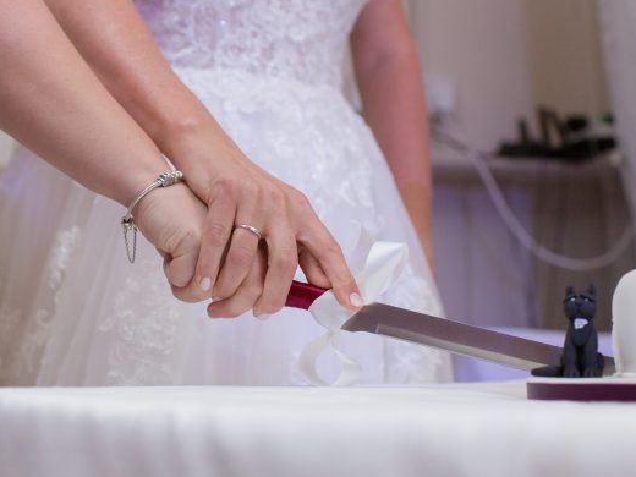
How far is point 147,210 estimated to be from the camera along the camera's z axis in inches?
33.6

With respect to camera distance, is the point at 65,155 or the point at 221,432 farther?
the point at 65,155

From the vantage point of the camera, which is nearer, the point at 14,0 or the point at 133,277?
the point at 14,0

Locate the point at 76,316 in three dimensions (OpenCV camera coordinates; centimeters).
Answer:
(-26, 8, 113)

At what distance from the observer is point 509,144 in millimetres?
2814

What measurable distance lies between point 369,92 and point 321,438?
47.9 inches

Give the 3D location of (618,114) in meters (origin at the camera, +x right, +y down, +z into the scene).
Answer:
(0.74, -0.31, 2.60)

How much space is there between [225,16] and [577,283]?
73.2 inches

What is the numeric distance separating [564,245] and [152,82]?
2.08 m

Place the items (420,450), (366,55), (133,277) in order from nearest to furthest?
(420,450)
(133,277)
(366,55)

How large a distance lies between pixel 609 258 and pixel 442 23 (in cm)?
80

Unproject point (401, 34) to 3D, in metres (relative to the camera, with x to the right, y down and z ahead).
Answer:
(0.13, -0.31, 1.61)

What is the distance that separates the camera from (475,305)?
2.88 meters

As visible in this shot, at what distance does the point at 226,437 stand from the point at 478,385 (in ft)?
1.31

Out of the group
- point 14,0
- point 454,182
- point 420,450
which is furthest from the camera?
point 454,182

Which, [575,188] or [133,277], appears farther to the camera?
[575,188]

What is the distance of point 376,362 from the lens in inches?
44.3

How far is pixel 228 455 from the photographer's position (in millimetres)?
438

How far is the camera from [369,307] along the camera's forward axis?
796mm

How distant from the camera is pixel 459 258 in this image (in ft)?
9.44

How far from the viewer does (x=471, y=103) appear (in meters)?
2.95

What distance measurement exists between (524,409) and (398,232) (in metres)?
0.90

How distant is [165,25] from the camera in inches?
49.9
